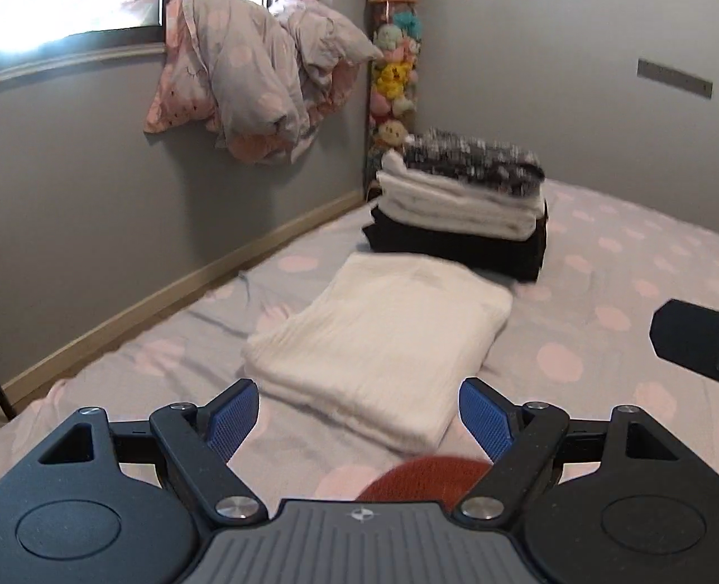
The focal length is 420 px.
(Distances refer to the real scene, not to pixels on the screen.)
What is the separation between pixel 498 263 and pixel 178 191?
43.20 inches

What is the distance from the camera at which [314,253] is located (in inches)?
28.78

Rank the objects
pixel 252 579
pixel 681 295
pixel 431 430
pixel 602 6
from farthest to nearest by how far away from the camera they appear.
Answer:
pixel 602 6 → pixel 681 295 → pixel 431 430 → pixel 252 579

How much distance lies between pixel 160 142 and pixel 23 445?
3.597 feet

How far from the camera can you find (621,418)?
0.084 m

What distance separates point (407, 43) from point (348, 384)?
1.994 meters

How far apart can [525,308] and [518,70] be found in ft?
5.664

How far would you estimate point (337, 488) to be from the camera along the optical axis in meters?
0.341

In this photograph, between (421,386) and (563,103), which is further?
(563,103)

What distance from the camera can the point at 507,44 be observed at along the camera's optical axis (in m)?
1.742

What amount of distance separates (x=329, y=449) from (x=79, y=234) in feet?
3.558

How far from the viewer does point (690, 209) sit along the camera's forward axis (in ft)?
5.081

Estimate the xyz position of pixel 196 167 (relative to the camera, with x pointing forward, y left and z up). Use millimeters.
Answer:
(1323, 569, 433)

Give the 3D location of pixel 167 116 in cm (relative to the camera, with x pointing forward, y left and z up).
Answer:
(110.6, 59.4, 54.1)

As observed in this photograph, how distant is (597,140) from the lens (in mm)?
1710

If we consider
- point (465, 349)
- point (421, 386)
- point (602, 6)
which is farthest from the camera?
point (602, 6)

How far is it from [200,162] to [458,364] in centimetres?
122.3

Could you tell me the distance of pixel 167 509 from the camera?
56mm

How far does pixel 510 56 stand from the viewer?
1763 millimetres

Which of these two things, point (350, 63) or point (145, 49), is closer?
point (145, 49)

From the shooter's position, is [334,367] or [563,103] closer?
[334,367]

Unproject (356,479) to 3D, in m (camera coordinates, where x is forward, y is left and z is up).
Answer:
(0.350, 0.003, -0.170)

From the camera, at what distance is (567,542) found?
48 mm
